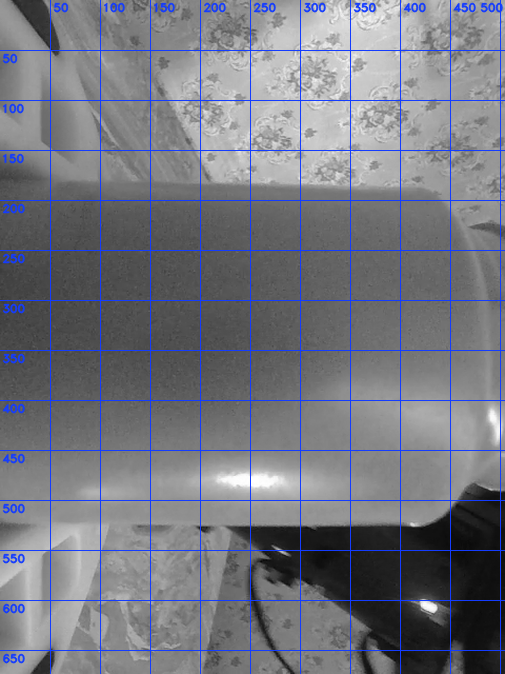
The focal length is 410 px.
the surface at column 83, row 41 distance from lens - 35.5 centimeters
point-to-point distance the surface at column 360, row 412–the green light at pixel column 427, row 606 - 15.4 centimeters
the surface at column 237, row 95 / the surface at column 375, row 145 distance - 16.6 centimeters
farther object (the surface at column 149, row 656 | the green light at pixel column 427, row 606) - The surface at column 149, row 656
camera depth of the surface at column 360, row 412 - 5.0 centimeters
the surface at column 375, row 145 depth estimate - 47.4 centimeters
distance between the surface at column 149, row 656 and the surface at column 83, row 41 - 58.8 centimeters
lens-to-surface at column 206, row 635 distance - 51.7 centimeters
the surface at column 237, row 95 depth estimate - 45.1 centimeters
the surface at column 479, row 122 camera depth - 43.2 centimeters
